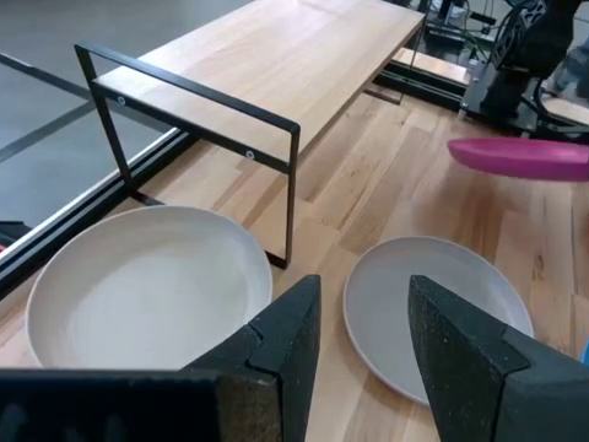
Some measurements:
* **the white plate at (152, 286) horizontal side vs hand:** left
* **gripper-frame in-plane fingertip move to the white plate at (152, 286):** 185 millimeters left, 131 millimeters down
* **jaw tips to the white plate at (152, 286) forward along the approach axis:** 241 millimeters
